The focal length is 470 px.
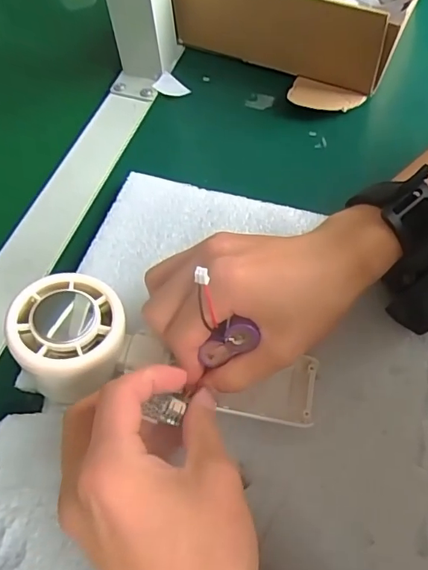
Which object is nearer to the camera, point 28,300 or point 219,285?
point 219,285

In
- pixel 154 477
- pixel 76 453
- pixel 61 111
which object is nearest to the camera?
pixel 154 477

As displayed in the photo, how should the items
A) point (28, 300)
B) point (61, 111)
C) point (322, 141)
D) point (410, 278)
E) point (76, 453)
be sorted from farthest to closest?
point (61, 111), point (322, 141), point (410, 278), point (28, 300), point (76, 453)

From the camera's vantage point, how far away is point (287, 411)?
25.7 cm

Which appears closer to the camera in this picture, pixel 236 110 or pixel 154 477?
pixel 154 477

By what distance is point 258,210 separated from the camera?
1.129 ft

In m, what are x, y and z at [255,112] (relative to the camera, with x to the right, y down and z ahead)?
(0.039, -0.153, 0.425)

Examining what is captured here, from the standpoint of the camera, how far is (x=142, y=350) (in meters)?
0.264

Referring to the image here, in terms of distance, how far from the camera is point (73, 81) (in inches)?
19.03

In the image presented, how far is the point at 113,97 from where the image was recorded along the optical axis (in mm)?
437

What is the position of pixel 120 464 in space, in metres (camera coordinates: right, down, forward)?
(-0.035, 0.069, 0.183)

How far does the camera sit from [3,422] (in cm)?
27.5

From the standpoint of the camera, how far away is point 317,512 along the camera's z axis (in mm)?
243

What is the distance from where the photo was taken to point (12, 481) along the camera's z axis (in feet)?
0.842

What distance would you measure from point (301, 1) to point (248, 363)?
30.6 cm

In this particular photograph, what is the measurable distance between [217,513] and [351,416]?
0.113 meters

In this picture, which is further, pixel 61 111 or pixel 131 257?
pixel 61 111

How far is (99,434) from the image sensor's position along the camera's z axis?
0.191 metres

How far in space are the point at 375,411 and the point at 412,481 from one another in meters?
0.042

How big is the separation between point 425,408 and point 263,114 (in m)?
0.288

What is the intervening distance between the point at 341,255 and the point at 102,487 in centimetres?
15.8

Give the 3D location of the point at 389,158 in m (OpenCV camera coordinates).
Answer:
(0.155, -0.111, 0.403)

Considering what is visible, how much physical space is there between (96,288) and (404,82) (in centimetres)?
34.5
